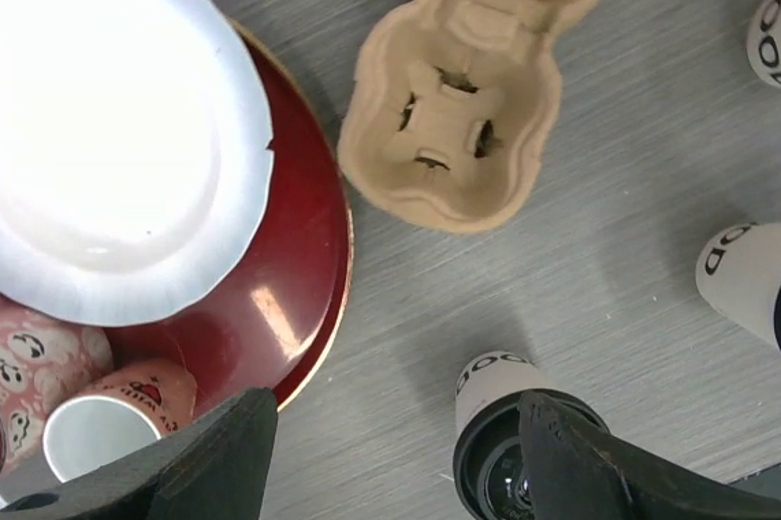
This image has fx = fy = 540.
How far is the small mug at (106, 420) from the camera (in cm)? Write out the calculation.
Physical span ≈ 10.0 cm
Opposite edges: (44, 452), (193, 377)
Span in pixels = sqrt((193 - 44)^2 + (452 - 377)^2) = 167 px
Depth = focal length * physical span / span in pixels = 540 * 10.0 / 167 = 32.3 cm
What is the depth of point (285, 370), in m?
0.39
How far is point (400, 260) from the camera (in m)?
0.37
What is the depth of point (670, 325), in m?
0.39
